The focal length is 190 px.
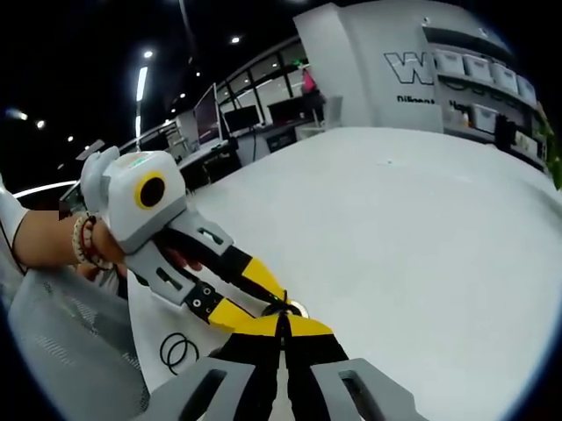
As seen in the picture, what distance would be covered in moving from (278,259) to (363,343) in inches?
5.43

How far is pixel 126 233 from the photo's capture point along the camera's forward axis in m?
0.096

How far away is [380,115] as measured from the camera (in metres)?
0.868

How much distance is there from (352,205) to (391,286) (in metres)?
0.154

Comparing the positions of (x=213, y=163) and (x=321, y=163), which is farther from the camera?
(x=213, y=163)

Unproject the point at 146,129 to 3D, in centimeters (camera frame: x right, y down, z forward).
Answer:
(-407.4, -279.7, 386.2)

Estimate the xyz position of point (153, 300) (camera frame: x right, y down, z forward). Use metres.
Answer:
(-0.192, 0.114, 0.207)

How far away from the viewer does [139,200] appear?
3.88 inches

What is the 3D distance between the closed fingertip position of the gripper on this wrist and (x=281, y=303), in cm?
1.5

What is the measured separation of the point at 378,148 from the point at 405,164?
0.160 m

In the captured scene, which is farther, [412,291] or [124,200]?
[412,291]

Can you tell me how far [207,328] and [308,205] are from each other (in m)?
0.237

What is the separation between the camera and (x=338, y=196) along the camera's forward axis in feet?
1.015

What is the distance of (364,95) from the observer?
165.3 cm

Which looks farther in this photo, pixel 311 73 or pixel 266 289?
pixel 311 73

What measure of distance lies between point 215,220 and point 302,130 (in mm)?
1726

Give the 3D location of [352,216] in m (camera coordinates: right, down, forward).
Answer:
(0.100, -0.010, 0.254)

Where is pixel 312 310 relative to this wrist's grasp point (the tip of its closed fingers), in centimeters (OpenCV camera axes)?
(2.2, 1.8, 3.0)

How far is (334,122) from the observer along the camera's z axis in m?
1.780

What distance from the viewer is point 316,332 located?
78 millimetres

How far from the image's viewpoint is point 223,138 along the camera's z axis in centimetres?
60.2

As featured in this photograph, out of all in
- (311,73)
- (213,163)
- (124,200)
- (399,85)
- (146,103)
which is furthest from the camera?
(146,103)

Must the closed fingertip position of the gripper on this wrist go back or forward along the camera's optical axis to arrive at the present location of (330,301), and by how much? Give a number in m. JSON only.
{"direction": "forward", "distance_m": 0.033}

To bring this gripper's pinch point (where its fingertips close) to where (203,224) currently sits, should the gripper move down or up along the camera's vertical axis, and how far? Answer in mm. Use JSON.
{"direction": "up", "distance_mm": 60}

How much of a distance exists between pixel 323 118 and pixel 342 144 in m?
1.952

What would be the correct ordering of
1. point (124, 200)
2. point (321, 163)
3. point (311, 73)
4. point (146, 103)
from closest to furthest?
point (124, 200), point (321, 163), point (311, 73), point (146, 103)

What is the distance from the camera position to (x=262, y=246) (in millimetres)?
251
